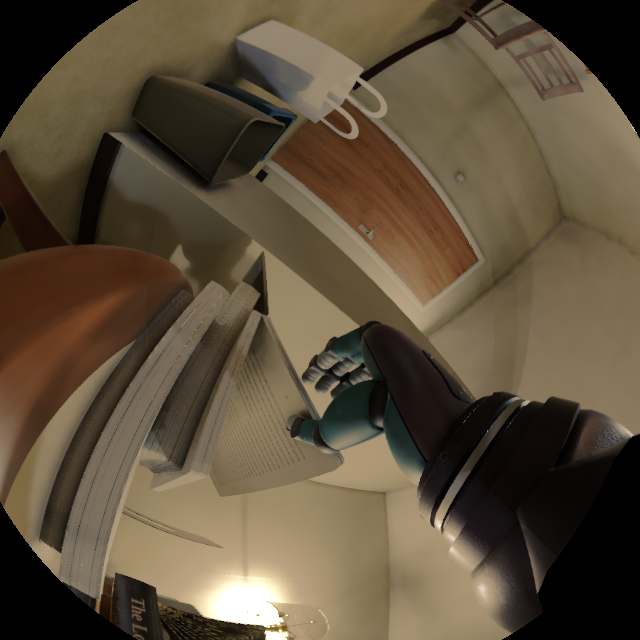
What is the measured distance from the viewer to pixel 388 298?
89.3 cm

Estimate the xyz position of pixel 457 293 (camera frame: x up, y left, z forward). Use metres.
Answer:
(0.279, -1.449, 2.020)

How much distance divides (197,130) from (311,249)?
0.392 m

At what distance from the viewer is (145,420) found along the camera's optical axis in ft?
0.230

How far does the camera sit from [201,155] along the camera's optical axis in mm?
284

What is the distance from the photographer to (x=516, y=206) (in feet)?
4.550

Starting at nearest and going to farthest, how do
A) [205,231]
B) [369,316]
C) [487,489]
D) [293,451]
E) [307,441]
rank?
1. [487,489]
2. [307,441]
3. [293,451]
4. [205,231]
5. [369,316]

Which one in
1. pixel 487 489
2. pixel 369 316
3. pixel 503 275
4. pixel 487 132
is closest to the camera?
pixel 487 489

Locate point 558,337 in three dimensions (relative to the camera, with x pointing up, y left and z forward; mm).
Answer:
(-143, -1944, 1048)

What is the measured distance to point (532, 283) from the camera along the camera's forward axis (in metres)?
1.472

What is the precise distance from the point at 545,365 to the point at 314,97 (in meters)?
2.131

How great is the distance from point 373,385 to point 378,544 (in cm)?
204.5

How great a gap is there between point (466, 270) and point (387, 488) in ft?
7.092

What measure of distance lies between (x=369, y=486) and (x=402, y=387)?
70.55 inches

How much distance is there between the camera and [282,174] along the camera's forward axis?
4.836 ft

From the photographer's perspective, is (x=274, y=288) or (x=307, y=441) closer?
(x=307, y=441)

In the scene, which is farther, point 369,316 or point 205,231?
point 369,316

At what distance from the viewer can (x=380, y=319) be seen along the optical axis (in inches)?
23.66

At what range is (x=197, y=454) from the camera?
86mm

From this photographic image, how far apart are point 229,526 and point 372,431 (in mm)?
1230

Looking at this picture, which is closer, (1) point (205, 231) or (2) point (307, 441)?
(2) point (307, 441)

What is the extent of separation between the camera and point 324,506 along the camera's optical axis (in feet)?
3.648

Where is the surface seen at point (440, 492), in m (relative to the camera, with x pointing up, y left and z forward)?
(-0.051, -0.035, 0.044)
